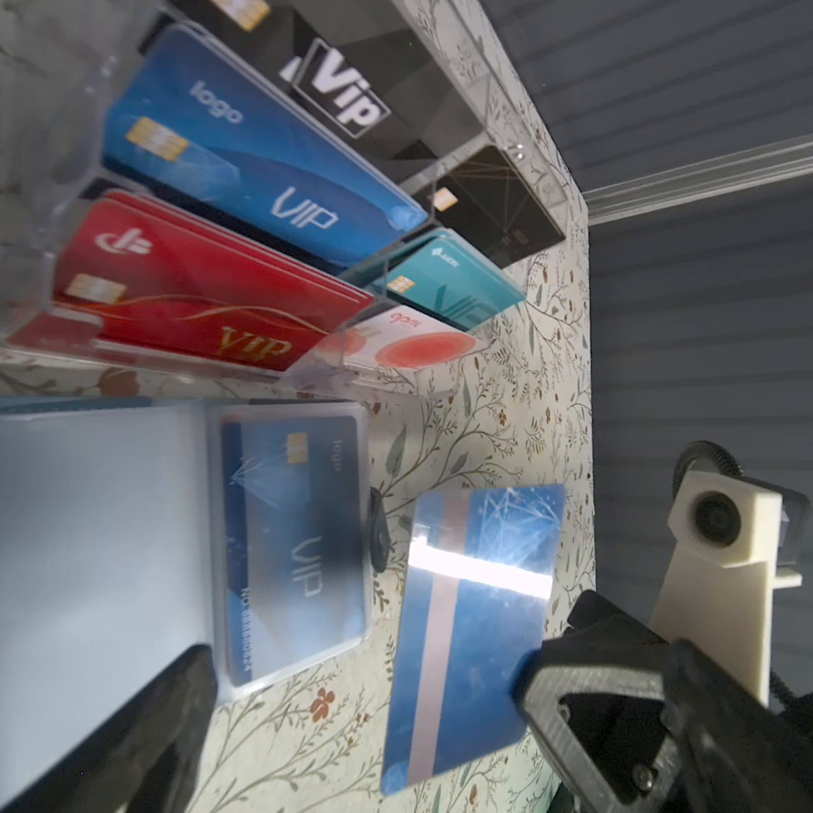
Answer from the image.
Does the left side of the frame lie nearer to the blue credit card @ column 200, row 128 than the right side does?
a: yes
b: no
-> a
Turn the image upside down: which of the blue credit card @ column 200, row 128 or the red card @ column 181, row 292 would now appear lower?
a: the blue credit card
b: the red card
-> a
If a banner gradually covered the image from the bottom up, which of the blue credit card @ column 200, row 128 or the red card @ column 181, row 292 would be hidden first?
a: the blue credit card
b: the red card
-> b
